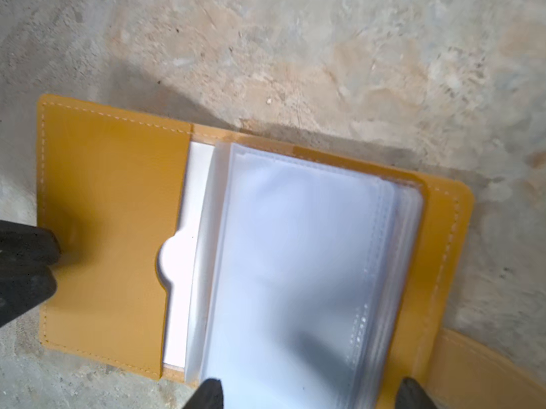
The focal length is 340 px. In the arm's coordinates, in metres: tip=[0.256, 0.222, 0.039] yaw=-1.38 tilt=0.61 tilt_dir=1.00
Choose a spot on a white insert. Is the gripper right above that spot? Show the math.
White insert: pixel (198, 204)
Where the gripper would land: (320, 371)
Error right in the image ≈ -0.051 m
Error up in the image ≈ 0.049 m
Image right, in the arm's axes = (cos(yaw), sin(yaw)) = (cos(-1.38), sin(-1.38)) = (0.190, -0.982)
Image up, in the arm's axes = (-sin(yaw), cos(yaw)) = (0.982, 0.190)
Move = error right × image right + error up × image up = -0.051 × (0.190, -0.982) + 0.049 × (0.982, 0.190) = (0.038, 0.059) m
Goal = tip + move = (0.256, 0.222) + (0.038, 0.059) = (0.294, 0.281) m
Length of the move = √(0.038² + 0.059²) = 0.070 m
Lined up (within 0.02 m)? 0.070 ≥ 0.02, so no
